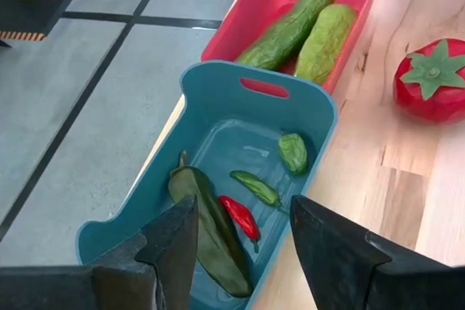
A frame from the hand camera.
Edge to edge, how wide is the pale green vegetable at [290, 143]? Answer in a sentence.
For the pale green vegetable at [290, 143], the width is 2.3 cm.
Okay, and how long is the pale green vegetable at [290, 143]? Answer in a sentence.
The real-world length of the pale green vegetable at [290, 143] comes to approximately 3.8 cm.
